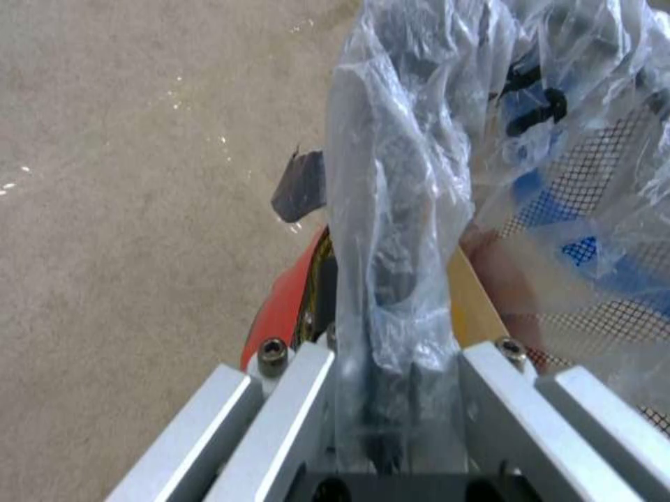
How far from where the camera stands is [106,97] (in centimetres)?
56.4

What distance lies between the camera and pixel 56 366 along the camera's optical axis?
0.390 metres

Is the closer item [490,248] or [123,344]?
[490,248]

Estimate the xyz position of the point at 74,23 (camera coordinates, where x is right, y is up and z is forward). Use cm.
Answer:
(-46.0, 29.9, 60.0)

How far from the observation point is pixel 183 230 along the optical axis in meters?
0.523

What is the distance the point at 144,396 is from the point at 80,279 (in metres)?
0.144

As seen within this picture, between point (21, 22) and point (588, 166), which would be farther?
point (21, 22)

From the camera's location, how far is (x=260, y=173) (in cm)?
63.3

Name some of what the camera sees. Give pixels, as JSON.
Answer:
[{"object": "liner", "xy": [405, 175]}]

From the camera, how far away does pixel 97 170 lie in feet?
1.656

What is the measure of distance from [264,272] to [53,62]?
1.404 ft

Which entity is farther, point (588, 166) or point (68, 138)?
point (68, 138)

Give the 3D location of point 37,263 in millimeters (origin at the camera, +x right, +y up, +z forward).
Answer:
(-372, -14, 423)

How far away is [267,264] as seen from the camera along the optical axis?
1.840ft

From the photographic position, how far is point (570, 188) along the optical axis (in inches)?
7.01

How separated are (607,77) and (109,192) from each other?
0.571 meters

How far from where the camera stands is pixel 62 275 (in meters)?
0.430

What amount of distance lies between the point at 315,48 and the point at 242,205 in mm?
451
